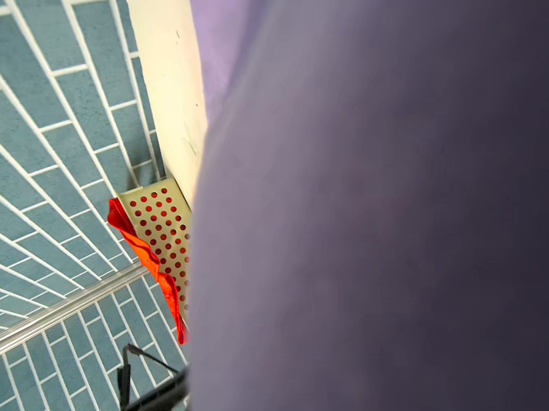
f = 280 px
I want to know how far the point at (181, 109) is from the camera. Use cm. Number only. 27.7
I want to know how far the point at (74, 49) is from the point at (181, 109). Use cm. Number only. 14.0
Looking at this photo, what's the depth of the point at (93, 254)? Use cm. Number only. 61.9
Depth estimate for the point at (163, 45), please. Use cm. Number only. 24.7
So how far away from us is the point at (143, 122) in this picture? Use cm. Number only. 43.2
Which one is more distant from the lens: the point at (0, 407) or the point at (158, 83)? point at (0, 407)
